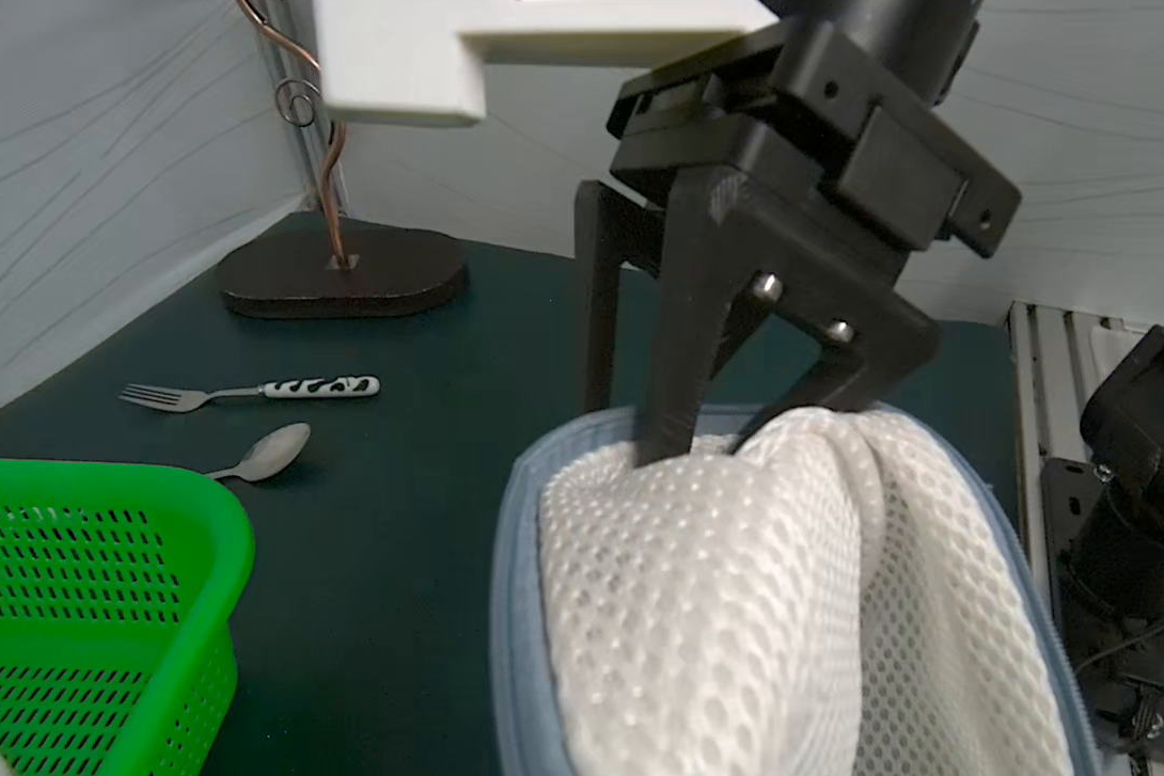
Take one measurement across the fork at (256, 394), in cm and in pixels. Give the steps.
Real span ≈ 18.7 cm
Opposite edges: (122, 400), (378, 390)
Span in the image = √((378 - 122)² + (400 - 390)²) = 256 px
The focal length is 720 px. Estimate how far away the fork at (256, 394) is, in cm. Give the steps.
Distance = focal length × real span / span in the image = 720 × 18.7 / 256 = 52.6 cm
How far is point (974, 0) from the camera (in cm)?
15.9
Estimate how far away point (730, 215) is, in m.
0.145
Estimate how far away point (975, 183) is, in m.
0.153
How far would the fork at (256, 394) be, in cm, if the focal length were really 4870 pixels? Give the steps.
Distance = focal length × real span / span in the image = 4870 × 18.7 / 256 = 355.7 cm
